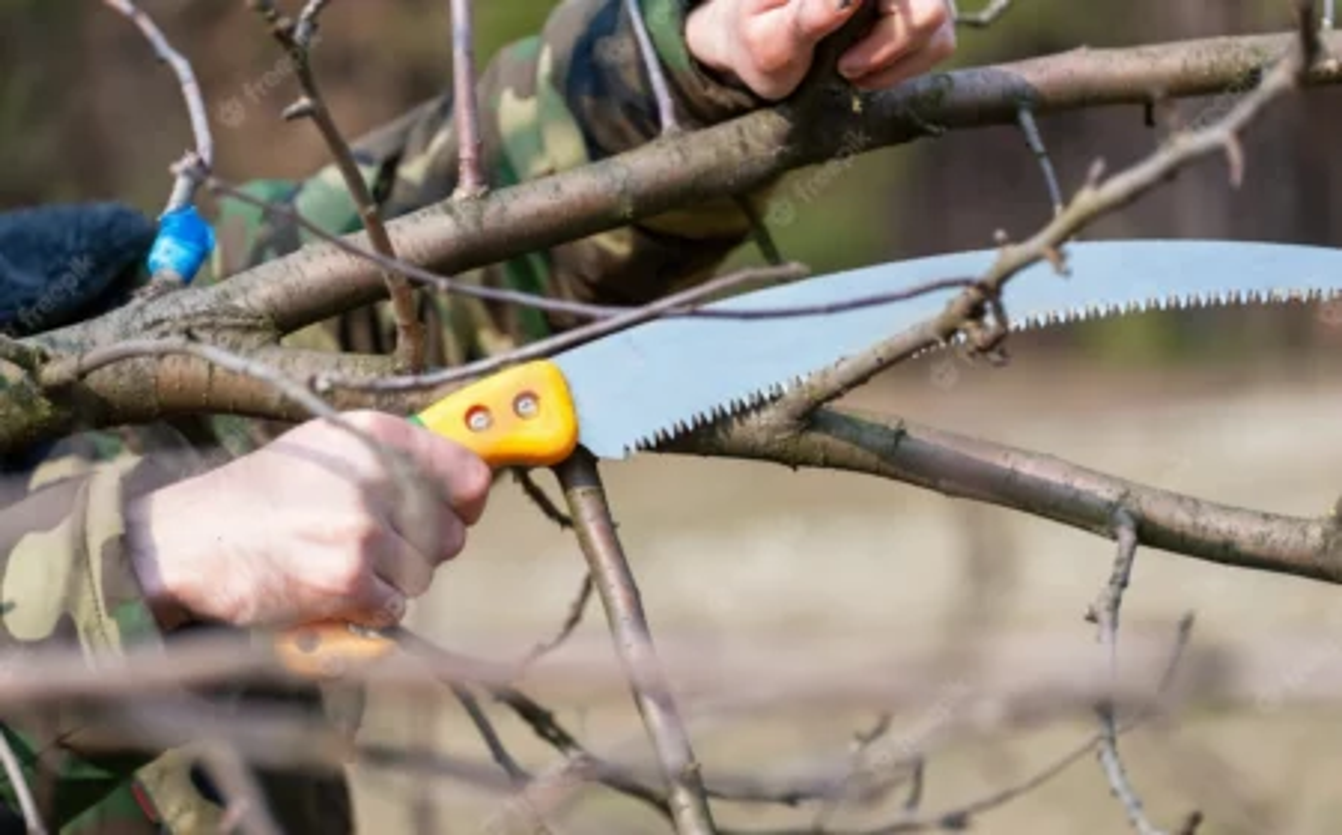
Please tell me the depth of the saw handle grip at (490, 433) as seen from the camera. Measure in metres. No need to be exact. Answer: about 0.89 metres
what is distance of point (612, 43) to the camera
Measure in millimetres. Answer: about 1145 millimetres
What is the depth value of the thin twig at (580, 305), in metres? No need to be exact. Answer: about 0.78 metres
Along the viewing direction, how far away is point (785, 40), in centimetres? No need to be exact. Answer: about 95 centimetres
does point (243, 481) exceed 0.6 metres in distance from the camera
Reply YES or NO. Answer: YES
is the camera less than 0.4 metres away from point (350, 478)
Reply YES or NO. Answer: NO
